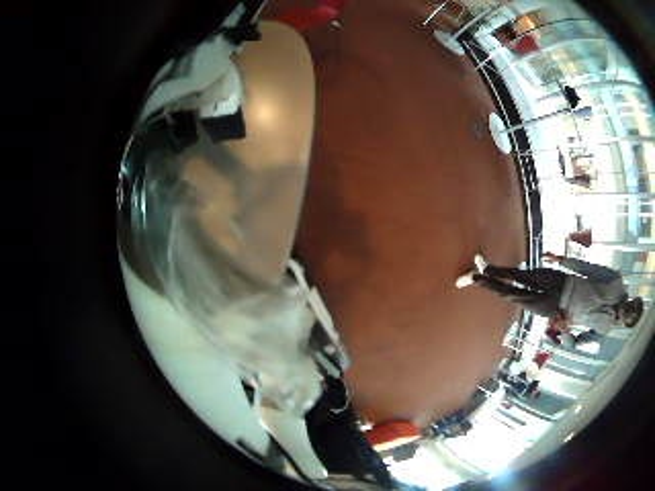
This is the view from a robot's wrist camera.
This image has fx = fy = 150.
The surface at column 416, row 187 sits 925 millimetres from the camera.
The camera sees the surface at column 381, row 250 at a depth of 810 millimetres.
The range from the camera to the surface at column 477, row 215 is 1209 millimetres.
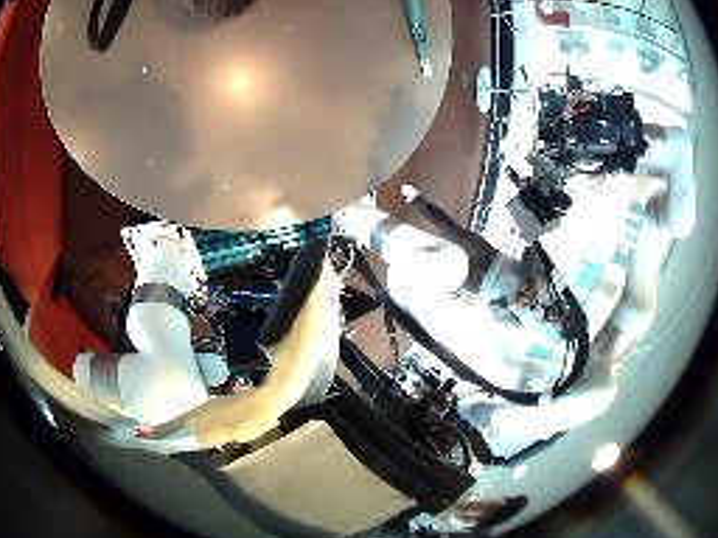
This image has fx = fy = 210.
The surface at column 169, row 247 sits 303 millimetres from the camera.
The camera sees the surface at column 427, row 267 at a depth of 362 millimetres.
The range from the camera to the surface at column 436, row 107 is 429 millimetres.
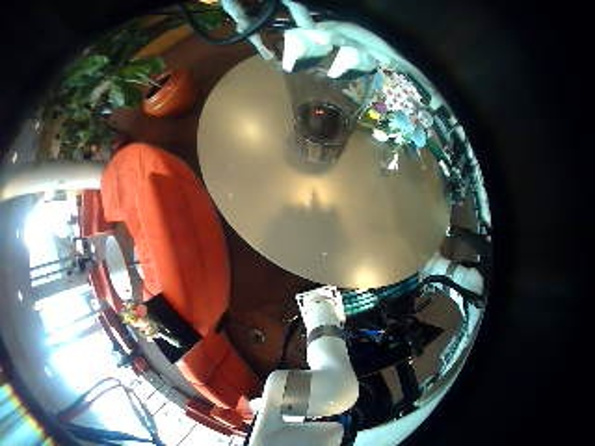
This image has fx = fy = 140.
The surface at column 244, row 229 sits 362 millimetres from the camera.
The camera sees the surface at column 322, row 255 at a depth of 298 millimetres.
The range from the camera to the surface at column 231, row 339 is 1364 millimetres.
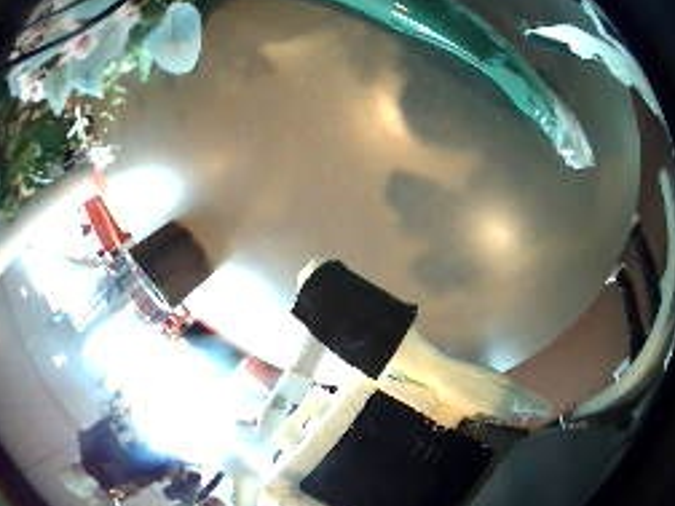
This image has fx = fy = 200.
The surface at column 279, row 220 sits 178 millimetres from the camera.
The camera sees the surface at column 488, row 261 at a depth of 132 millimetres.
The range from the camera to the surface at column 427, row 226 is 136 millimetres.
